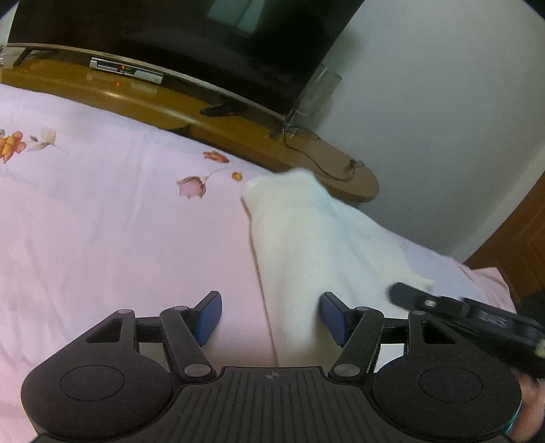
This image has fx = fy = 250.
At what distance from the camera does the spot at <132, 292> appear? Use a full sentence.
The camera sees the spot at <132, 292> at a depth of 143 mm.
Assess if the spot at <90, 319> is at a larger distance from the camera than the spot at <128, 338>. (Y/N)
Y
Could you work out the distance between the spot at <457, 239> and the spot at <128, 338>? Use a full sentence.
A string stretched from the spot at <457, 239> to the spot at <128, 338> would measure 1931 mm.
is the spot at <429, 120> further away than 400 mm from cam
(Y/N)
Y
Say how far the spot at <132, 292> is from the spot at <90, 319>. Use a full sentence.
In the real scene, the spot at <132, 292> and the spot at <90, 319> are separated by 35 mm, point to point.
